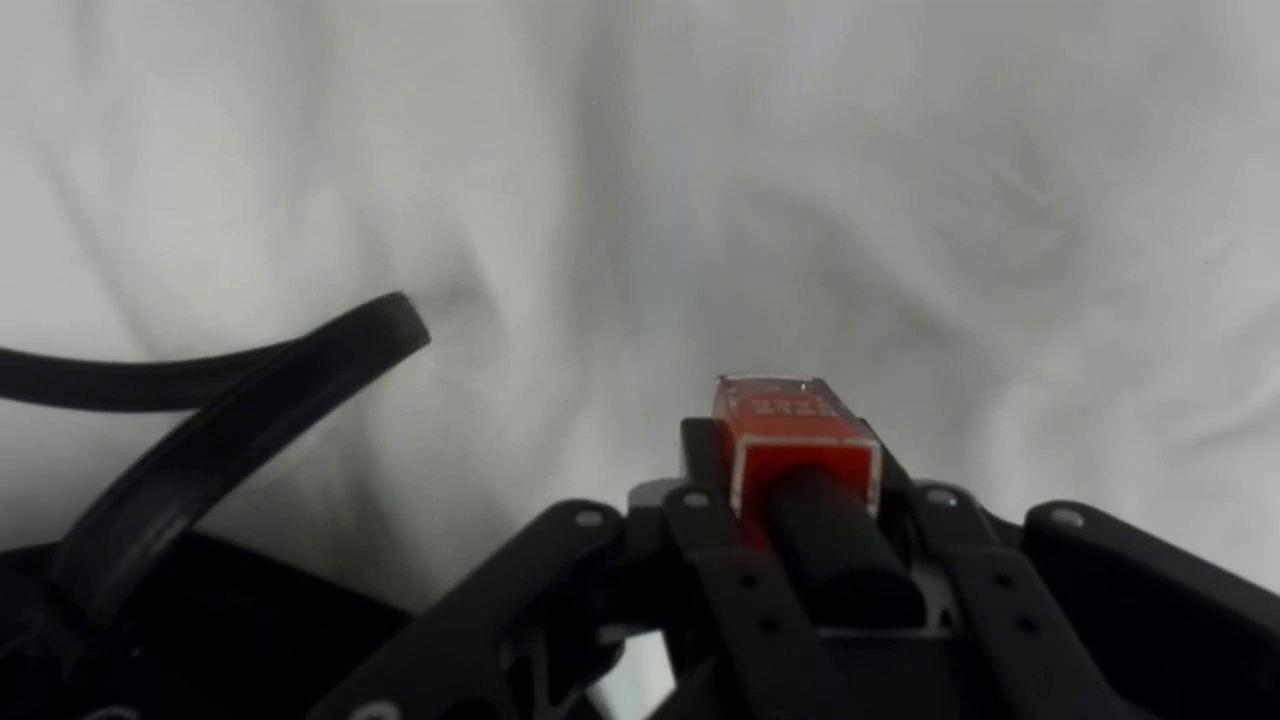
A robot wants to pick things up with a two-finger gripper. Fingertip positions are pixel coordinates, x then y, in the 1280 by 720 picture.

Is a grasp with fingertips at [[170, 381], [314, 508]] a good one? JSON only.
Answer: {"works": true}

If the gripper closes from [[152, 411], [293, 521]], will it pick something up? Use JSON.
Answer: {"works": true}

